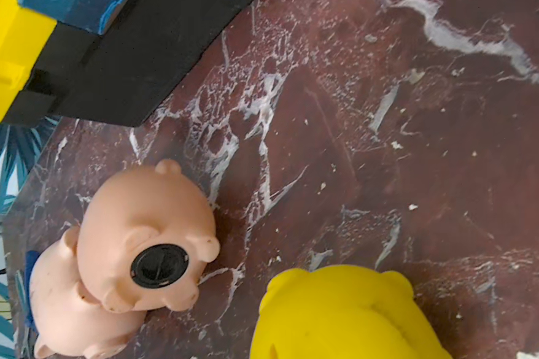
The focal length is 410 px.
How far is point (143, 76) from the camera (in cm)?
40.3
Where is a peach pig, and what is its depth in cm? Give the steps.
Pixel: (151, 229)
Endpoints: (76, 255), (215, 226)
Apparent size = √((215 − 76)² + (255 − 226)²) = 142 px
Physical size ≈ 10.7 cm
Distance from the camera = focal length × physical size / apparent size = 410 × 10.7 / 142 = 30.9 cm
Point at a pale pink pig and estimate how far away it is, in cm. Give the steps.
Pixel: (67, 315)
Endpoints: (35, 264), (107, 357)
Apparent size = √((107 − 35)² + (357 − 264)²) = 118 px
Physical size ≈ 10.6 cm
Distance from the camera = focal length × physical size / apparent size = 410 × 10.6 / 118 = 36.8 cm
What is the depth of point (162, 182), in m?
0.33
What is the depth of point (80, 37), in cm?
32.2
